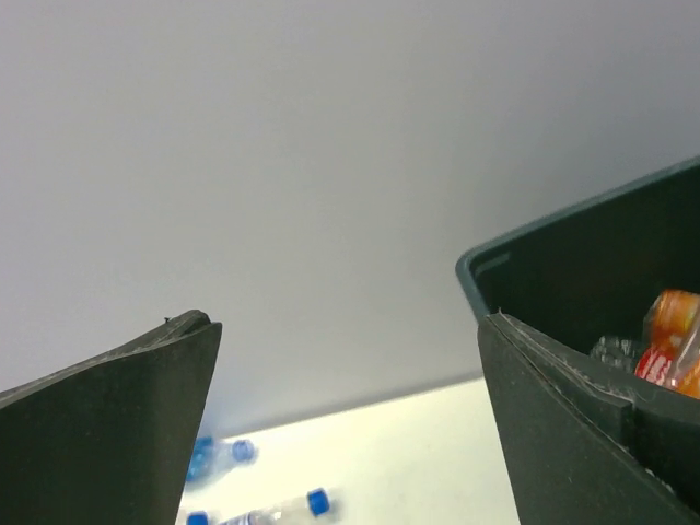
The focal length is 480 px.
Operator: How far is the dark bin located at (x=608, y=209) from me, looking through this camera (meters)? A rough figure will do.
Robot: 0.39 m.
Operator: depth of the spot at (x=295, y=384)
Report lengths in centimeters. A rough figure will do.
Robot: 73 cm.
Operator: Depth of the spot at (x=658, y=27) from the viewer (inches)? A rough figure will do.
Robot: 16 in.
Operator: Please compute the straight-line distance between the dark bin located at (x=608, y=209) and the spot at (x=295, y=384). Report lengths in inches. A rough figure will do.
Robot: 20 in.
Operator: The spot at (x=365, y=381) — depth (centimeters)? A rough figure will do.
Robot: 72 cm.
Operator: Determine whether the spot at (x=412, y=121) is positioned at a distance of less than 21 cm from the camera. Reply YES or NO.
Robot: NO.
